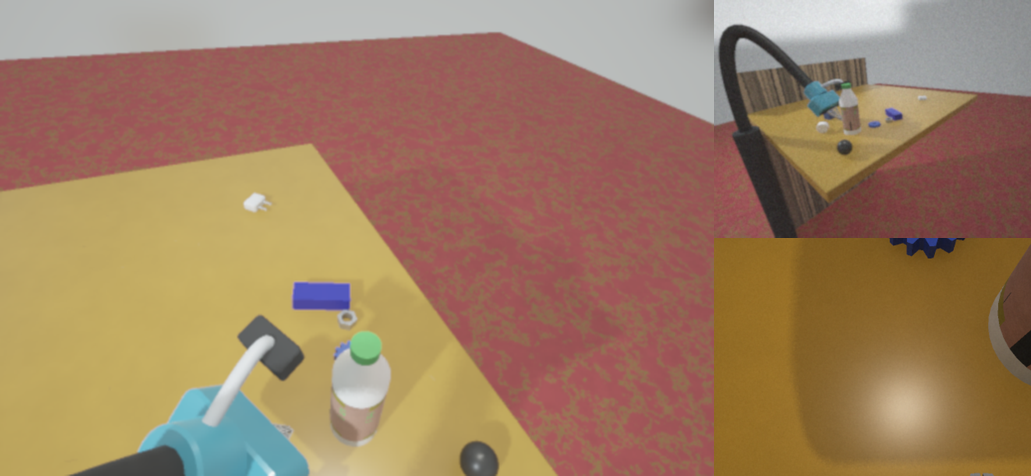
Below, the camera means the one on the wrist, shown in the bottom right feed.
If you measured from the camera, would the point at (852,252) or the point at (800,463) be closer?
Answer: The point at (800,463) is nearer the lens.
Please tell me the depth of the point at (714,410) as seen from the camera.
Answer: Looks like 142 mm.
The point at (817,311) is how far from the camera?
Answer: About 151 mm.
depth of the point at (870,390)
Answer: It's about 138 mm away.
From where this photo was taken, how far away is the point at (882,439)?
Answer: It's roughly 131 mm from the lens.
How far into the scene is the point at (816,445), counting from the camera?
Answer: 133 mm or so.
